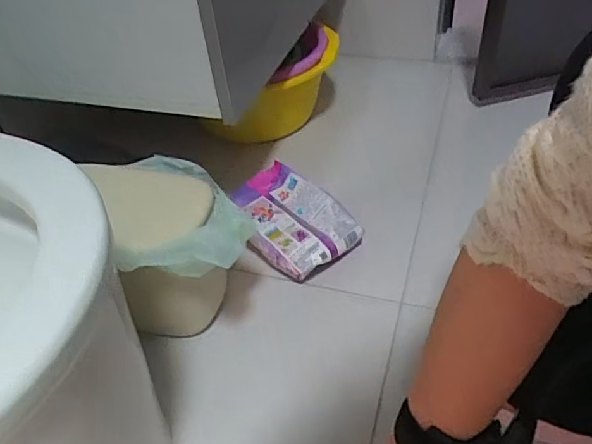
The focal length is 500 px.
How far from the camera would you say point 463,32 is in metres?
1.52

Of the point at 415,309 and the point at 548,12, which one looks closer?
the point at 415,309

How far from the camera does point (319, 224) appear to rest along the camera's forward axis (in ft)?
2.65

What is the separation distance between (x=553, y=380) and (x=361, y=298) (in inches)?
16.45

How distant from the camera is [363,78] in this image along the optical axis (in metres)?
1.27

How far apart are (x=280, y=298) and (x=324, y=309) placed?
0.231ft

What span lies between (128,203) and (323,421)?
0.39 m

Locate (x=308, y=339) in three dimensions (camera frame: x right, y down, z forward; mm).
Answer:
(20, 177, 748)

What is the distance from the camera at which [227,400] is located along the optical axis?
2.281 ft

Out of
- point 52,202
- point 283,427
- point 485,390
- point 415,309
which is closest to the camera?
point 485,390

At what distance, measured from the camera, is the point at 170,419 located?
67.0 cm

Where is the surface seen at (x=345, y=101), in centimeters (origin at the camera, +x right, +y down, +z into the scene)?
(12.2, -29.5, 121.8)

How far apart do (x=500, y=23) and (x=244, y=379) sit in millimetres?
847

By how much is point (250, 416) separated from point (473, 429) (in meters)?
0.39

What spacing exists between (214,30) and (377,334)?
480 mm

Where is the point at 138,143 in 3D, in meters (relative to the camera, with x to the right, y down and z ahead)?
(-0.341, -0.170, 1.073)

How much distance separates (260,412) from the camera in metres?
0.69

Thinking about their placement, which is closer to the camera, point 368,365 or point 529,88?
point 368,365

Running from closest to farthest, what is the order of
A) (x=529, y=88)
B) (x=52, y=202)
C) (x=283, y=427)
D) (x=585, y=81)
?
1. (x=585, y=81)
2. (x=52, y=202)
3. (x=283, y=427)
4. (x=529, y=88)

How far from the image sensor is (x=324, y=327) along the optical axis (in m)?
0.76

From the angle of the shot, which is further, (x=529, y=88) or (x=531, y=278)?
(x=529, y=88)

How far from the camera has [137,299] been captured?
665 mm

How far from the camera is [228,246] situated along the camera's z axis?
580mm
